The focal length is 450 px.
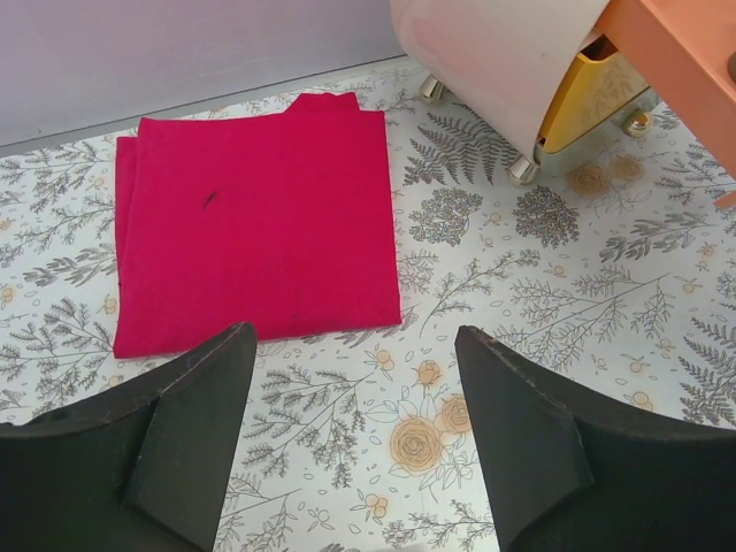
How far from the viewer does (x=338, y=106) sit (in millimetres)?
449

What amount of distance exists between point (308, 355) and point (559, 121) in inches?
9.90

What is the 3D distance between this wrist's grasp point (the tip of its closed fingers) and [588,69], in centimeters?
21.7

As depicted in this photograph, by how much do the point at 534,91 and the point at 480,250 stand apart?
146mm

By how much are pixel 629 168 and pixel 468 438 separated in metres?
0.294

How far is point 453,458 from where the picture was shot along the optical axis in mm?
338

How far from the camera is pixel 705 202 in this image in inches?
15.93

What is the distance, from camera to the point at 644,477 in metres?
0.054

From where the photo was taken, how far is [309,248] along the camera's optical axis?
0.386 metres

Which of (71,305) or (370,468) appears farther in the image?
(71,305)

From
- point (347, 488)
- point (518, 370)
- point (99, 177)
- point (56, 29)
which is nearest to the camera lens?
point (518, 370)

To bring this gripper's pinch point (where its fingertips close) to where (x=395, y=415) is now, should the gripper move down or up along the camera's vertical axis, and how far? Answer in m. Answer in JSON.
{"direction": "down", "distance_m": 0.087}

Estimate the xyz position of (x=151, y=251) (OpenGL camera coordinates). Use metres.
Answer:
(-0.181, 0.025, -0.391)

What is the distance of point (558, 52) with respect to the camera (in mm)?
257

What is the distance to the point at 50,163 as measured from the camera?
17.86 inches

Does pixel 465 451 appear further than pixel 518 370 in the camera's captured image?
Yes

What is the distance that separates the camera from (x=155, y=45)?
16.51 inches

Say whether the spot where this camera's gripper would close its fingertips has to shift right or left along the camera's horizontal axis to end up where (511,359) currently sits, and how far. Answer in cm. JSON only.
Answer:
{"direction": "right", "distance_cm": 3.9}

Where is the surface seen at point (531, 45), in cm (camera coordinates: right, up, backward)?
(10.5, 14.2, -27.0)

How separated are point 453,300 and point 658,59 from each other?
0.706 feet

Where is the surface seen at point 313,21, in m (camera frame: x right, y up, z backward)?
(-0.045, 0.256, -0.443)

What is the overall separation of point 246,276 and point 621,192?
1.138 ft

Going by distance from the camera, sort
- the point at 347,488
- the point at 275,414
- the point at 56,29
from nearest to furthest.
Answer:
the point at 347,488 < the point at 275,414 < the point at 56,29

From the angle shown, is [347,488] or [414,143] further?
[414,143]

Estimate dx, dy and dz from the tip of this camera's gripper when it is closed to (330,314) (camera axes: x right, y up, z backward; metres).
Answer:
(-0.022, -0.010, -0.218)

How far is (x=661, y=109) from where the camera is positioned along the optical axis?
443 mm

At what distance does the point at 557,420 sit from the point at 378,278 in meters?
0.300
